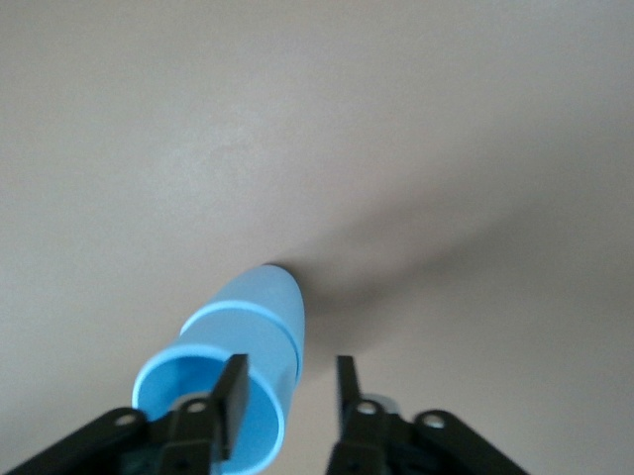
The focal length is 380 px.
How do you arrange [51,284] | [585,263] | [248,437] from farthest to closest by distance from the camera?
1. [51,284]
2. [585,263]
3. [248,437]

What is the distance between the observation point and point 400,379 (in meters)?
0.344

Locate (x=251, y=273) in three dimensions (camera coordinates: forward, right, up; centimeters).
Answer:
(30.0, -5.3, -2.7)

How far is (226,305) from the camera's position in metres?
0.223

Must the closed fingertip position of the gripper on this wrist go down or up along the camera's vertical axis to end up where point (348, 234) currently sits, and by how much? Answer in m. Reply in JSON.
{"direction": "up", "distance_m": 0.064}

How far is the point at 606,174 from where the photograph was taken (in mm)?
309

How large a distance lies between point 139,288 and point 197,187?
0.348 ft

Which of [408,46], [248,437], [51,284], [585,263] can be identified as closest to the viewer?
[248,437]

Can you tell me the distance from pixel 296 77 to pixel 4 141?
0.254 m

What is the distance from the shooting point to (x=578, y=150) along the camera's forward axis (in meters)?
0.307

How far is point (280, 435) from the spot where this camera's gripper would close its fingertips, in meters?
0.027

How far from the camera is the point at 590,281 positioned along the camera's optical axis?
32.3cm

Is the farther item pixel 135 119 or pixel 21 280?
pixel 21 280

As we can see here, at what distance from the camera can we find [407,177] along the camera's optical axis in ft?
1.034

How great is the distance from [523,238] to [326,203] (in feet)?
0.551

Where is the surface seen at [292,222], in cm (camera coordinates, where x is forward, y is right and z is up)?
(32.4, -2.3, 1.4)

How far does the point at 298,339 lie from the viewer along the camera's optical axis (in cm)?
23.4

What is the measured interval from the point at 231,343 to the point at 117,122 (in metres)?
0.238

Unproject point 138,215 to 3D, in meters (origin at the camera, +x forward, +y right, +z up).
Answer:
(0.329, -0.156, 0.021)

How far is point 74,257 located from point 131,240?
55 mm

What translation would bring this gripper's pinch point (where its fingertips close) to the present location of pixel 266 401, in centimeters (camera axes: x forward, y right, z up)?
(1.7, -1.4, -1.7)

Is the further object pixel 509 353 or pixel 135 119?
pixel 509 353

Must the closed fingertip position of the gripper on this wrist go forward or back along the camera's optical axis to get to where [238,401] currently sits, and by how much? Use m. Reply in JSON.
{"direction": "back", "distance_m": 0.020}

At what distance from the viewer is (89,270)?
13.32 inches

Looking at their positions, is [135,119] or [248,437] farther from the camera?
[135,119]

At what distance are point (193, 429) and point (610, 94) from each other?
0.367 m

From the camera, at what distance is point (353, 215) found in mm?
322
